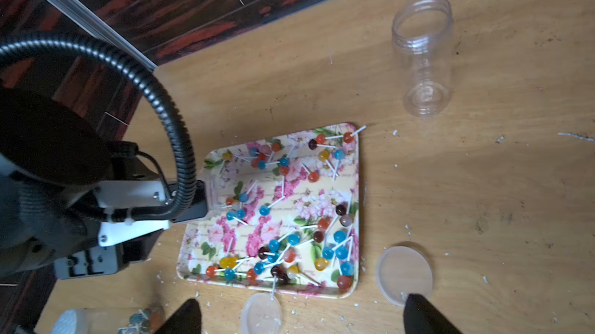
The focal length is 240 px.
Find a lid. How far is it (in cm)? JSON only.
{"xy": [404, 275], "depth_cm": 25.3}
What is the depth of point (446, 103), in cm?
29.9
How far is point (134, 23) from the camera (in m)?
0.686
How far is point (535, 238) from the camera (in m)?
0.221
